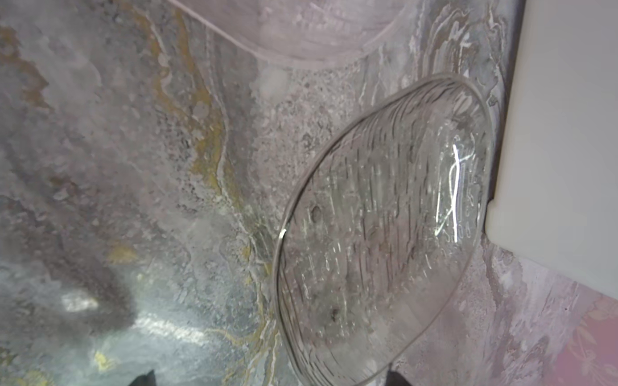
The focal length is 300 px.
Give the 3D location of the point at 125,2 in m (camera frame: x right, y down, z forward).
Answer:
(-0.048, -0.047, 0.077)

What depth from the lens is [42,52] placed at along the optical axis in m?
0.07

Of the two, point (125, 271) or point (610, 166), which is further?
point (610, 166)

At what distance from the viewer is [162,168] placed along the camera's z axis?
9.2 cm

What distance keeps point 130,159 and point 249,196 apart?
44 millimetres

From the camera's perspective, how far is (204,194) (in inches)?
4.06

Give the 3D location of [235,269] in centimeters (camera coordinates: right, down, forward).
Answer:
(-3.1, 3.0, 11.9)

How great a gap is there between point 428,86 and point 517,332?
392 mm

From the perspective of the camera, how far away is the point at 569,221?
0.20m

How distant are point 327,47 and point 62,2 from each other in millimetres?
84

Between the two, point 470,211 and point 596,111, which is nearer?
point 596,111

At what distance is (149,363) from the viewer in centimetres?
10.5

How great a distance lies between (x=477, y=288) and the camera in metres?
0.29

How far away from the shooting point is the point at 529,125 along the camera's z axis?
8.01 inches

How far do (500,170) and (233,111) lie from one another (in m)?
0.20

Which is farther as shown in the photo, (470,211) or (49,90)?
(470,211)

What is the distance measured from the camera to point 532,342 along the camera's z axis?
1.596 ft

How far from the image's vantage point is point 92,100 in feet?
0.25

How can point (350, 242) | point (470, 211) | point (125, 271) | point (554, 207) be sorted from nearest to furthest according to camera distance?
point (125, 271) < point (350, 242) < point (554, 207) < point (470, 211)

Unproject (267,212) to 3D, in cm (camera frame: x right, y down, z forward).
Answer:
(-1.8, 0.8, 12.2)

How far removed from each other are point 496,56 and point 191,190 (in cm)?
18.9

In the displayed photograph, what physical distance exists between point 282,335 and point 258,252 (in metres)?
0.05

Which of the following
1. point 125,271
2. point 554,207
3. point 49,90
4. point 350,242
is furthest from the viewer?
point 554,207
